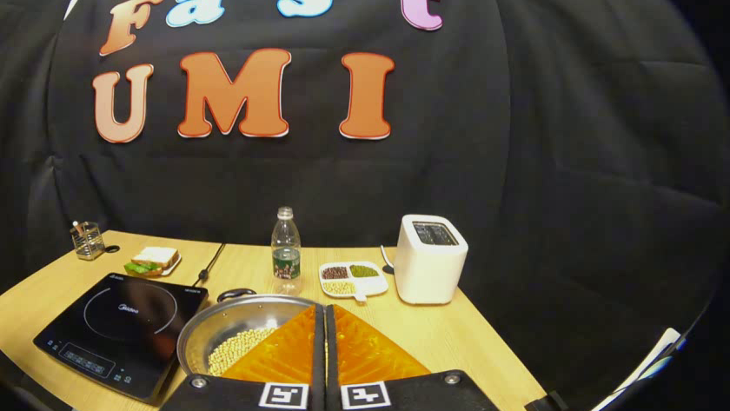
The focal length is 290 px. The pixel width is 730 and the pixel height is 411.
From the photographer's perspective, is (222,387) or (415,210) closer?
(222,387)

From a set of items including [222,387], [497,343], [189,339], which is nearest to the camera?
[222,387]

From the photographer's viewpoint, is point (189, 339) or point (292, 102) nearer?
point (189, 339)

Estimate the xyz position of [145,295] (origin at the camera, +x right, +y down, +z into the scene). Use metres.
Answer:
(-0.397, 0.207, 0.376)

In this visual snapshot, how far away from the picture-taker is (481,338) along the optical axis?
0.43 metres

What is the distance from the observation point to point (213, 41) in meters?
0.61

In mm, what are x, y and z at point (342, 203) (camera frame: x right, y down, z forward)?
(-69, -6, 876)

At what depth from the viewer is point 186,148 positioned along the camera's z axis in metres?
0.69

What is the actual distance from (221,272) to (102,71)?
88.6cm

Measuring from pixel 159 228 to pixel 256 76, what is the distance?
65.0 cm

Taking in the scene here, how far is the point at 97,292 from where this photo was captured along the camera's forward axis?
32.3cm

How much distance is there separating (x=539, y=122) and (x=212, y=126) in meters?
1.07

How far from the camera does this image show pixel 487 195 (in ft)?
3.29

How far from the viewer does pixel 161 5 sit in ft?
1.63

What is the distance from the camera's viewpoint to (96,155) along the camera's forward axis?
1.977ft

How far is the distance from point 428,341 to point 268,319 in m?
0.28

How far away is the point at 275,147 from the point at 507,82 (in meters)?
0.94

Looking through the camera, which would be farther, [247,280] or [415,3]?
[415,3]

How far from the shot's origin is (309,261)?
28.77 inches

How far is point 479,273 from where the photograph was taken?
3.391 feet

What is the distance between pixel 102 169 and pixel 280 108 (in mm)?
678

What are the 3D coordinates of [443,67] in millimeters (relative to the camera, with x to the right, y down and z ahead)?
(289, -522, 821)

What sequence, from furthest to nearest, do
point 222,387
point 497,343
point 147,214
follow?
point 147,214 → point 497,343 → point 222,387
